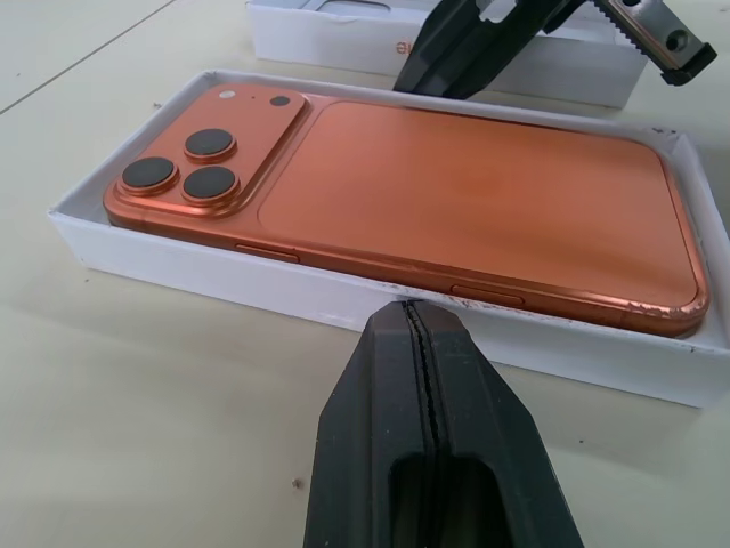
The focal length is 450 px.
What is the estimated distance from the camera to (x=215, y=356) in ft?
0.378

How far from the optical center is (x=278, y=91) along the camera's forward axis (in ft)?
0.528

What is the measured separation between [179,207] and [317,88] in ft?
0.249

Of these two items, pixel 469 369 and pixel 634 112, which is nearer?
pixel 469 369

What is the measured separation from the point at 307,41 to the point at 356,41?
2.5 cm

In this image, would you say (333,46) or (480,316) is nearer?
(480,316)

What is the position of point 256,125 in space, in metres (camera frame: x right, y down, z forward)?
(-0.035, -0.049, 0.147)

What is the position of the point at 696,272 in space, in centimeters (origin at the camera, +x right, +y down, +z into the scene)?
(7.9, -0.1, 10.6)

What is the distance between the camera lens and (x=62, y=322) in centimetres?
12.3

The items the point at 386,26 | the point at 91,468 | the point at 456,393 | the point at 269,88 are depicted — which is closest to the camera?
the point at 456,393

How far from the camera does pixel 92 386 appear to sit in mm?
109

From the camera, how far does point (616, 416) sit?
0.344 ft

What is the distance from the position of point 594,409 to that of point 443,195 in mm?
65

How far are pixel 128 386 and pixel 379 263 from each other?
0.068 meters

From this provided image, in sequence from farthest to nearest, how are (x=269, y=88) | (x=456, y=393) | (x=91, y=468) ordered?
(x=269, y=88), (x=91, y=468), (x=456, y=393)

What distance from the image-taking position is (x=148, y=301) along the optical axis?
12.9 centimetres

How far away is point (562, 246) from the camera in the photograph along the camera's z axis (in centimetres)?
11.0

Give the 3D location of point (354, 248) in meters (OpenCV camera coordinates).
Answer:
(-0.003, -0.007, 0.110)

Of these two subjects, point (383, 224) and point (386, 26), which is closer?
point (383, 224)

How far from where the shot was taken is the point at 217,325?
0.122m

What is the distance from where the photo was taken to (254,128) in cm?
14.6

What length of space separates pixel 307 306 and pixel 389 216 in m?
0.032

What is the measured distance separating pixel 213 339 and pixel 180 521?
0.144 ft
